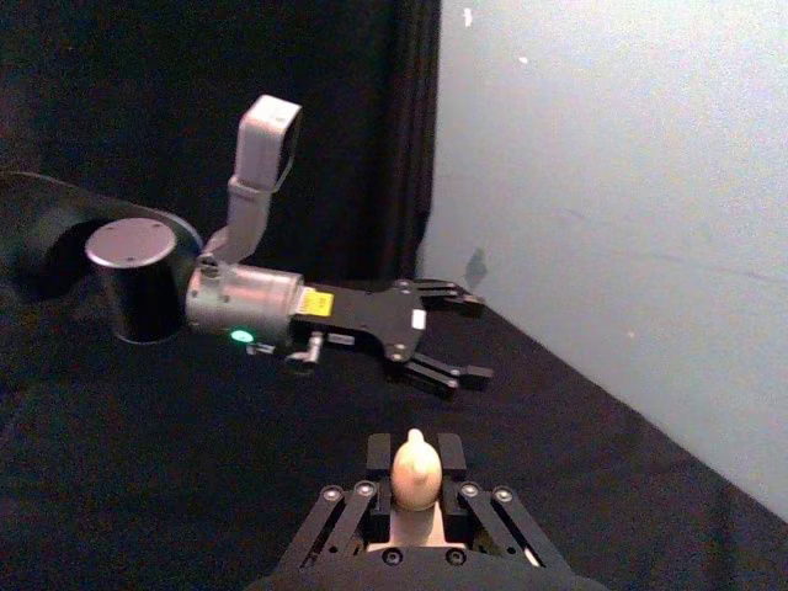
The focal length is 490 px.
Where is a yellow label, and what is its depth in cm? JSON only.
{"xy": [315, 302], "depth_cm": 36.6}
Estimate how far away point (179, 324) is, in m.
0.374
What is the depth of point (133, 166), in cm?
77.7
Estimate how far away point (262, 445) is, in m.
0.429
